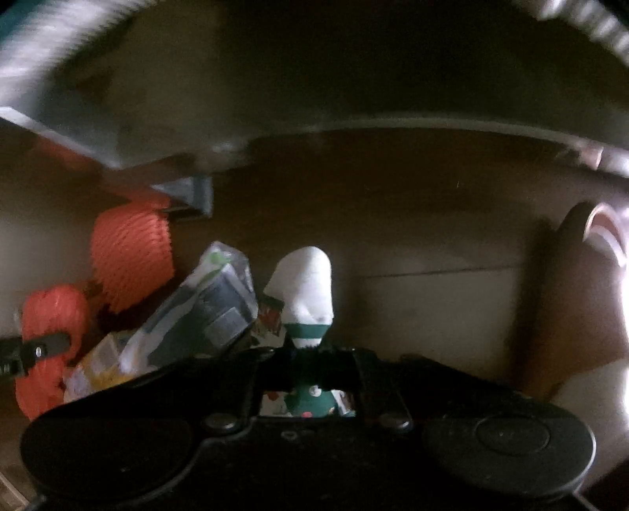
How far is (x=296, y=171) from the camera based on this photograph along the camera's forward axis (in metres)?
0.198

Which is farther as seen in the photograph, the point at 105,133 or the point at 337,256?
the point at 337,256

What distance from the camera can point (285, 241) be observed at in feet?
0.648

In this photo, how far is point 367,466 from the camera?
0.042 meters

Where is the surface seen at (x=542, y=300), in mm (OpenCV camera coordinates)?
(181, 28, 174)

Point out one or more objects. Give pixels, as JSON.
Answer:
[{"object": "brown slipper", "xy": [569, 298]}]

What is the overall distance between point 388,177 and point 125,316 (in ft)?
0.782

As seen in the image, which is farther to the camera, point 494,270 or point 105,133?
point 494,270

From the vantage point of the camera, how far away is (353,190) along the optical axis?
19.4 cm

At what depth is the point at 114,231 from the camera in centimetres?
19.2

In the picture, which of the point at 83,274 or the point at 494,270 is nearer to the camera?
the point at 494,270

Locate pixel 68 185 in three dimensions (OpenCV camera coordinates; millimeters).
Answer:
(-267, -87, 226)

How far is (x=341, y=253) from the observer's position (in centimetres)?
19.4

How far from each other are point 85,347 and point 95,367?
65 millimetres

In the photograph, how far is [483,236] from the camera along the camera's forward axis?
184 millimetres

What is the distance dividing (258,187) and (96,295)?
0.567 feet

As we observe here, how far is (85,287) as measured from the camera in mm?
206

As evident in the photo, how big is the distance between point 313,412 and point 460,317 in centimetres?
13.0
